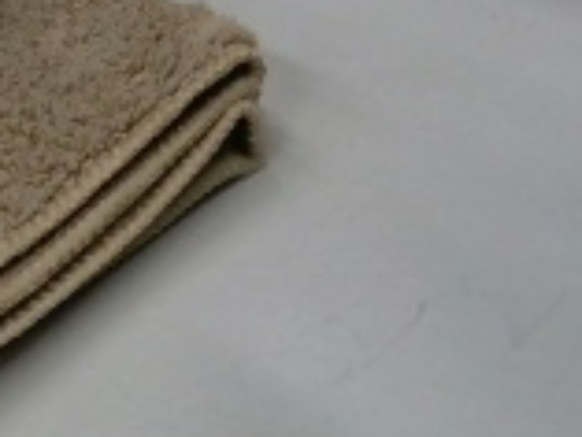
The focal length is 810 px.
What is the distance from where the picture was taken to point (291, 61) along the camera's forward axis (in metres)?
0.212

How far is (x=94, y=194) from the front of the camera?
0.551ft

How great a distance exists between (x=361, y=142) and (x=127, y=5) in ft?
0.233

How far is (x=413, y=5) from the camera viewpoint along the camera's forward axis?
8.59 inches

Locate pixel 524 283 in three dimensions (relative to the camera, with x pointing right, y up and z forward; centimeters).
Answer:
(4.4, -1.2, 15.2)

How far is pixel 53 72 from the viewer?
0.645 feet

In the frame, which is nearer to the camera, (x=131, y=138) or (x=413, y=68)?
(x=131, y=138)

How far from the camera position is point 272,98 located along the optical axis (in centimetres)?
20.3

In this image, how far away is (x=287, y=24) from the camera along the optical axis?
0.730 feet

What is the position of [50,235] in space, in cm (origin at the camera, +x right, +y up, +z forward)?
(-4.9, -0.4, 16.3)

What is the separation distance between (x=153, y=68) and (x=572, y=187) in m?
0.095

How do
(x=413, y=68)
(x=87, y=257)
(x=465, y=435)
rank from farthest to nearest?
(x=413, y=68) > (x=87, y=257) > (x=465, y=435)

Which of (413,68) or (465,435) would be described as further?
(413,68)

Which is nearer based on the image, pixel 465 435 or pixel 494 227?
pixel 465 435

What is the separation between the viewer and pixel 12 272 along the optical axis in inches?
6.15

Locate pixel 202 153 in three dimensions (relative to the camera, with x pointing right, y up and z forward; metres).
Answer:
(-0.019, 0.013, 0.170)

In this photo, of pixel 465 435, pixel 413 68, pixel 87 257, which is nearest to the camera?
pixel 465 435

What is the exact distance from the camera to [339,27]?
217 millimetres

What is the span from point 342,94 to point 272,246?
4.9cm

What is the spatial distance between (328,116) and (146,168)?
0.048 m

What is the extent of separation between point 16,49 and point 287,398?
0.118 m

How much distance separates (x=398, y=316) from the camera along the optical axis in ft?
0.499

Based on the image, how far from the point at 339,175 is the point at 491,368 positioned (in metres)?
0.059
